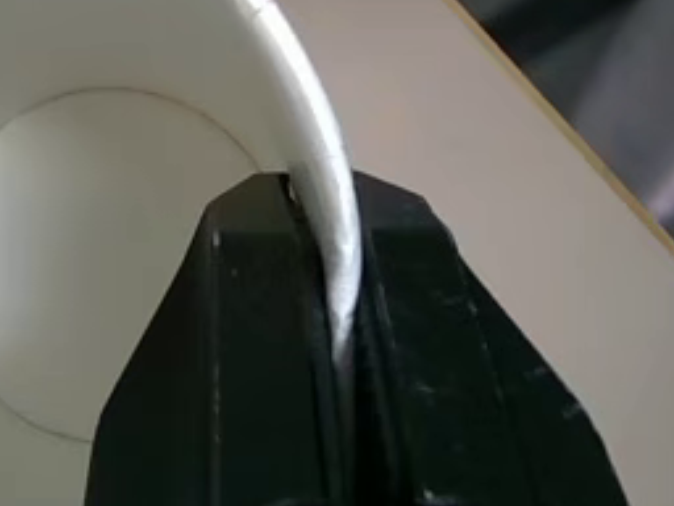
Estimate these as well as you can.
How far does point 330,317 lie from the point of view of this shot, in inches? 2.9 inches
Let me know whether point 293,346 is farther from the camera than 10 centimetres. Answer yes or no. No
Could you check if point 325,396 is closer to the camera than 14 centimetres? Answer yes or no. Yes
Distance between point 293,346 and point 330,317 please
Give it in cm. 0.6 centimetres
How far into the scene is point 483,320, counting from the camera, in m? 0.072 metres
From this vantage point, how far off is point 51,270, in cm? 13.8 centimetres
